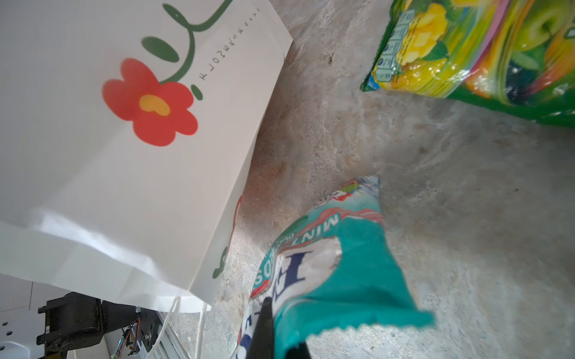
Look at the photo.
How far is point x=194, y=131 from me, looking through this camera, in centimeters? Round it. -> It's about 11 centimeters away.
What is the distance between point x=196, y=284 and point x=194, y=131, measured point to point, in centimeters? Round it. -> Best guess: 7 centimeters.
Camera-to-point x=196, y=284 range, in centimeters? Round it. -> 9 centimeters, roughly.
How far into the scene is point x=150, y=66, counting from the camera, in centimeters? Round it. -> About 10 centimeters.
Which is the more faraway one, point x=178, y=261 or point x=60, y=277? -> Point x=60, y=277 sits farther back.
